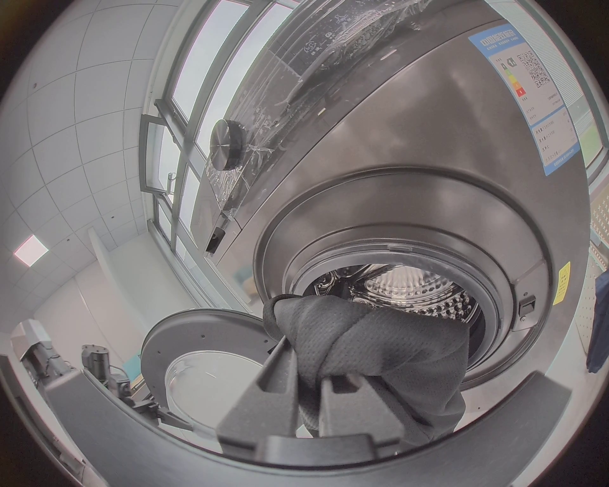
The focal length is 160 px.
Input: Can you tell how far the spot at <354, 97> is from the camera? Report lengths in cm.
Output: 9.0 centimeters
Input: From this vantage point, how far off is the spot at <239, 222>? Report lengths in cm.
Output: 22.3 centimeters
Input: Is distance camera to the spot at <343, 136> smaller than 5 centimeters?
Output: no
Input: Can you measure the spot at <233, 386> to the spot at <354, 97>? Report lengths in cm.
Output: 43.4 centimeters
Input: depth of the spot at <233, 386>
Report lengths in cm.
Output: 23.1 centimeters
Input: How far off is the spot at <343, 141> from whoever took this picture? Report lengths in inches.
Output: 4.4 inches
